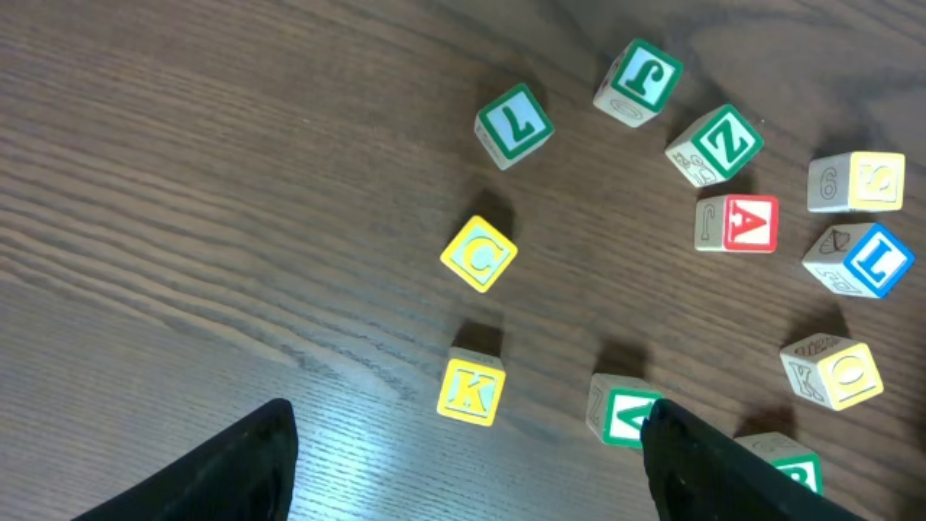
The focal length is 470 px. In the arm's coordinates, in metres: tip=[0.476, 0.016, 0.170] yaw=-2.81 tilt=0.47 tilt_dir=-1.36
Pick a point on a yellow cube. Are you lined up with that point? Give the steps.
Yellow cube: at (481, 252)
Going straight down, the gripper lands at: (446, 321)
Error right in the picture ~ 0.017 m
Error up in the picture ~ 0.039 m
Picture right, in the arm's axes = (cos(yaw), sin(yaw)) = (cos(-2.81), sin(-2.81)) = (-0.946, -0.326)
Picture up, in the arm's axes = (-sin(yaw), cos(yaw)) = (0.326, -0.946)
Move = error right * picture right + error up * picture up = 0.017 * (-0.946, -0.326) + 0.039 * (0.326, -0.946) = (-0.003, -0.042) m
Target = tip + move = (0.476, 0.016) + (-0.003, -0.042) = (0.473, -0.026) m
Length of the move = sqrt((-0.003)**2 + (-0.042)**2) = 0.042 m
Lined up (within 0.02 m)? 0.042 >= 0.02, so no
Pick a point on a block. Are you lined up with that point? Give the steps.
Block: at (860, 259)
Going straight down, the gripper lands at: (446, 321)
Error right in the picture ~ 0.220 m
Error up in the picture ~ 0.038 m
Picture right, in the arm's axes = (cos(yaw), sin(yaw)) = (cos(-2.81), sin(-2.81)) = (-0.946, -0.326)
Picture up, in the arm's axes = (-sin(yaw), cos(yaw)) = (0.326, -0.946)
Move = error right * picture right + error up * picture up = 0.220 * (-0.946, -0.326) + 0.038 * (0.326, -0.946) = (-0.196, -0.108) m
Target = tip + move = (0.476, 0.016) + (-0.196, -0.108) = (0.280, -0.092) m
Length of the move = sqrt((-0.196)**2 + (-0.108)**2) = 0.224 m
Lined up (within 0.02 m)? 0.224 >= 0.02, so no
